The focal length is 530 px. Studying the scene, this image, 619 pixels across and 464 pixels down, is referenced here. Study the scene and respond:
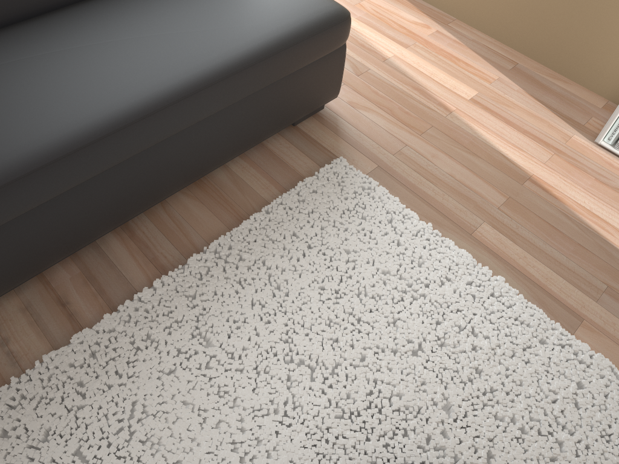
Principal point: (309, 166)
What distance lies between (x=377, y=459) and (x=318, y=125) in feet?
3.97

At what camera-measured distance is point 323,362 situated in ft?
4.71

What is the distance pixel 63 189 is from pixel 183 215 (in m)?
0.47

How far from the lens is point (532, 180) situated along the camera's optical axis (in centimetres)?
200

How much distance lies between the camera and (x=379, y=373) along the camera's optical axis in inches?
55.9

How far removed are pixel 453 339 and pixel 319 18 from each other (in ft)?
3.57

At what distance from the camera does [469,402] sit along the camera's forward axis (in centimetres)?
139

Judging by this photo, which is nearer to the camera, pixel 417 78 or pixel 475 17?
pixel 417 78

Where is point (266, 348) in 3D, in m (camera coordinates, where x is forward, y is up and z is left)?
(1.44, -0.49, 0.12)

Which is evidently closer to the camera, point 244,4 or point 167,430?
point 167,430

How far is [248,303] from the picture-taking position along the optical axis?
5.01 feet

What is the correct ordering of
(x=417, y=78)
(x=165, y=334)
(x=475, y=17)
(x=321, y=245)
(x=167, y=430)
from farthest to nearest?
(x=475, y=17) > (x=417, y=78) > (x=321, y=245) > (x=165, y=334) > (x=167, y=430)

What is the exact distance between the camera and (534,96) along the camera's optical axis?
92.7 inches

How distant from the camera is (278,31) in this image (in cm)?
170

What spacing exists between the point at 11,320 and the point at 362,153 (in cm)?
126

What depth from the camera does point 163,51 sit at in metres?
1.57

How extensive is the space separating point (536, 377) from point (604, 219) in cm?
74

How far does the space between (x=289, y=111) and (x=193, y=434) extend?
3.58 feet

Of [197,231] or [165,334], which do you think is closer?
[165,334]

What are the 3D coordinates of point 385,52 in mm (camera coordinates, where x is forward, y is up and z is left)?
(2492, 534, -358)

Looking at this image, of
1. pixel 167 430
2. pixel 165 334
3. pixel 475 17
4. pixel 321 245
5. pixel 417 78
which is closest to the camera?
pixel 167 430

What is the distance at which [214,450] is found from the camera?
1.27 m

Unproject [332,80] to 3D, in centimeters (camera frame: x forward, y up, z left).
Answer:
(203, 33, -9)
